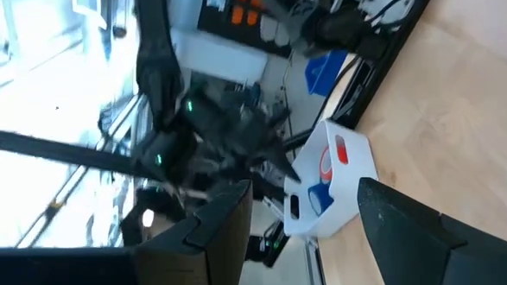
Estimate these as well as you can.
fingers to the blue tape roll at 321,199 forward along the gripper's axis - 33 centimeters
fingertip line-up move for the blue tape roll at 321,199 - 7 centimeters right, then 21 centimeters down
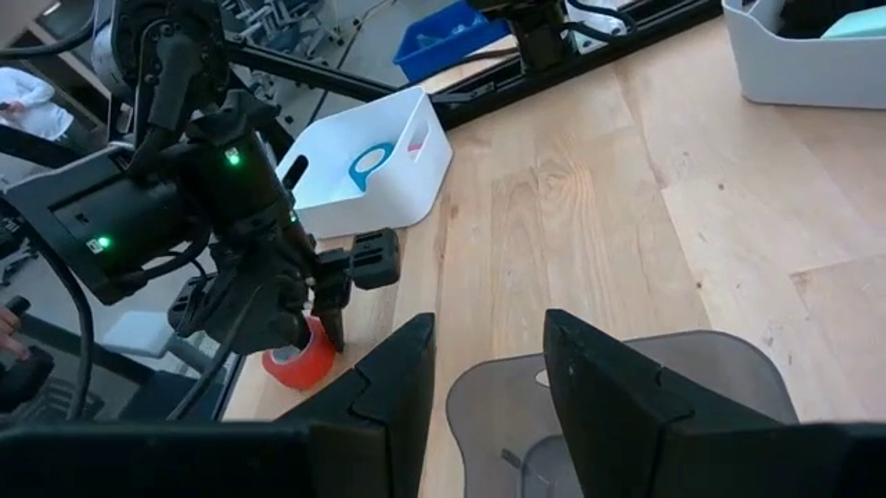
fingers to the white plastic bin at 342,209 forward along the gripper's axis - 36 centimeters
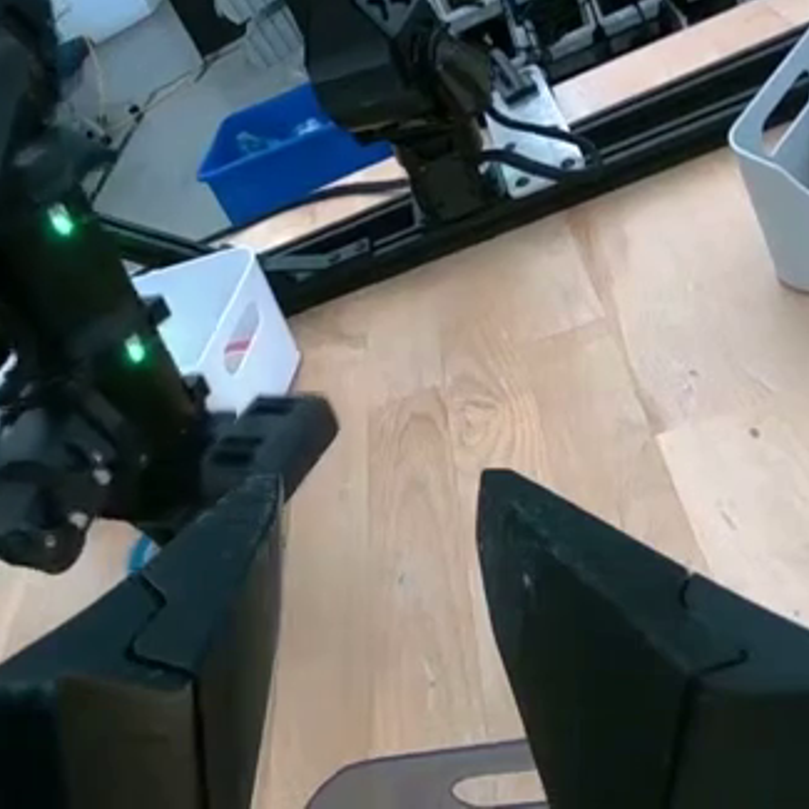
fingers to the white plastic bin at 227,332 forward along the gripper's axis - 35 centimeters
